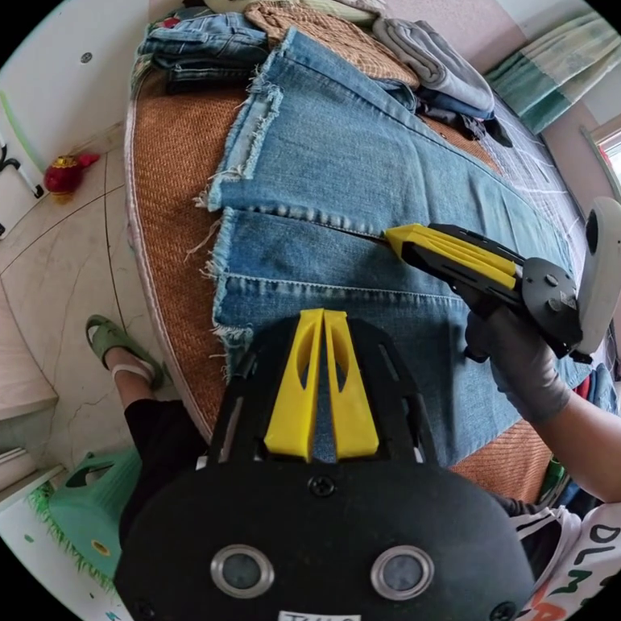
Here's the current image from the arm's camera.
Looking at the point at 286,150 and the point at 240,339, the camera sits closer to the point at 240,339.
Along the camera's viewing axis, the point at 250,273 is 217mm out.
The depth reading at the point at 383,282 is 260mm.
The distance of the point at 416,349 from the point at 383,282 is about 94mm.
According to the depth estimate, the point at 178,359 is 208mm from the camera.
